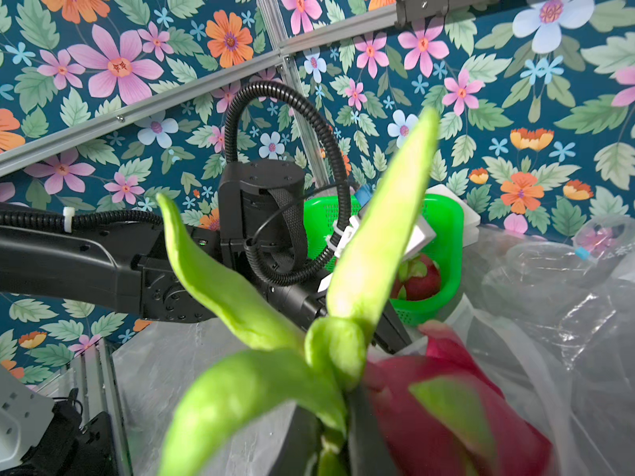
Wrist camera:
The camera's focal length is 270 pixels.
Input: Camera-to-point (60, 231) range, in meters?
Output: about 0.206 m
Input: Out of point (297, 288) and point (111, 82), which one is the farther away?
Output: point (111, 82)
Input: Estimate the real-world distance between point (547, 47) and point (60, 231). Answer in meters.
Output: about 0.600 m
Input: Find the distance between point (300, 68) and the camera. Answer in meters.
Output: about 0.733 m
Input: As seen in the photo, which lies farther from the camera: point (547, 47) or point (39, 205)?
Output: point (39, 205)
Input: What's the z-distance of point (90, 111) from the camera, in meters?
Output: about 0.537 m
